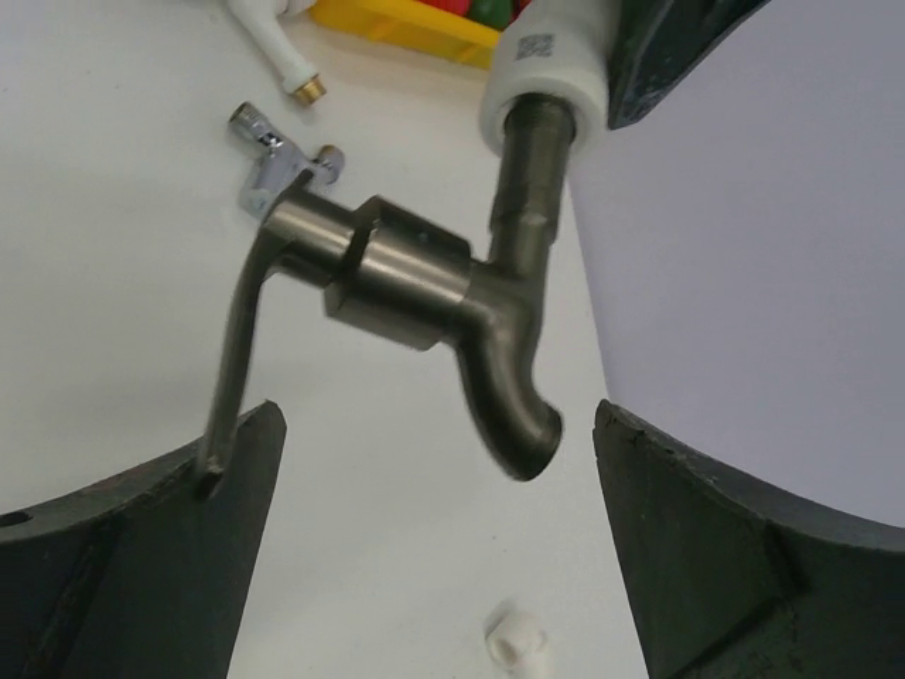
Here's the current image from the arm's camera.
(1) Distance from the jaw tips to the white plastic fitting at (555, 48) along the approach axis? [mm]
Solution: 78mm.
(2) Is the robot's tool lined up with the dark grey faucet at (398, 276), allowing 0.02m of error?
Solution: Nope
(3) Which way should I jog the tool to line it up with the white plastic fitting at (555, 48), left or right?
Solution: Right, as far as I can tell.
